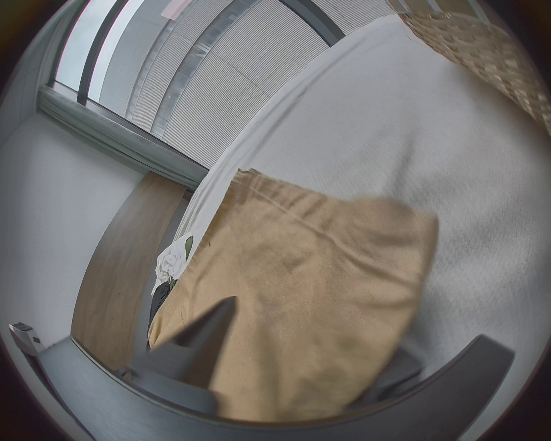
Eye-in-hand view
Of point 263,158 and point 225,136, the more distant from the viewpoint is point 225,136.
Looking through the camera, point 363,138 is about 9.3 cm away.
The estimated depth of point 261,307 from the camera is 9.9 cm.
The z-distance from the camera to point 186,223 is 67.0 cm.
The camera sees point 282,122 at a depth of 25.2 cm.
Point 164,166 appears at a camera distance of 100.8 cm.
